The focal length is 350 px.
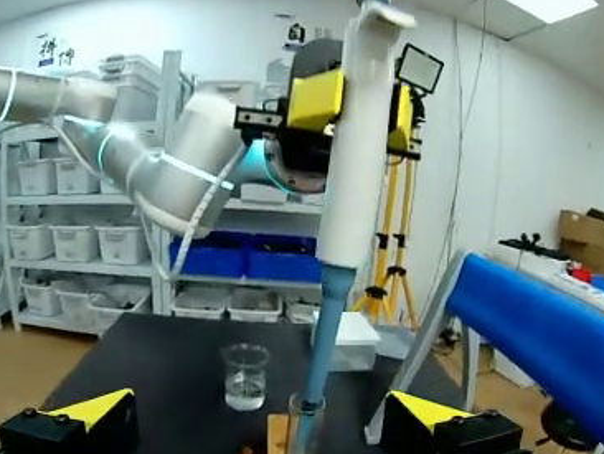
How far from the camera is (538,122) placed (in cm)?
255.9

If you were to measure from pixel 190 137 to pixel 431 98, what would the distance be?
2507 mm

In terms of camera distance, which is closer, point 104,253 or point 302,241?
point 104,253

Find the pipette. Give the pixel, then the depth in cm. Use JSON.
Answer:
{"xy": [350, 121], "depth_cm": 14.8}

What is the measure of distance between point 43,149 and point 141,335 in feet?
7.718

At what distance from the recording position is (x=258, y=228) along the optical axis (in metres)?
2.419

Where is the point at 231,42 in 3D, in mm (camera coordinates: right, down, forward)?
(-458, -1343, 2218)

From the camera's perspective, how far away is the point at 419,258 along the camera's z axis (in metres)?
2.546

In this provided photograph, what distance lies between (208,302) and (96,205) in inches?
43.42

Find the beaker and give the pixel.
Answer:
(245, 375)

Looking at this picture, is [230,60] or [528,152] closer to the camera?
[230,60]

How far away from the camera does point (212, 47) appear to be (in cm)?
220.8

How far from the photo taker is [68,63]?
2.070 m

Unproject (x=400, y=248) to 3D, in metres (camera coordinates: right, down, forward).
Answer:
(0.599, 0.119, 2.065)

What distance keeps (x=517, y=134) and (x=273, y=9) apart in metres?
2.207

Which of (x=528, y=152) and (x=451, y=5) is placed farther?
(x=528, y=152)

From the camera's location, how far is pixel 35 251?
5.682 feet

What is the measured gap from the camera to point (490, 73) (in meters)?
2.456

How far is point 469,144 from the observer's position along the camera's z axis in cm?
250.4
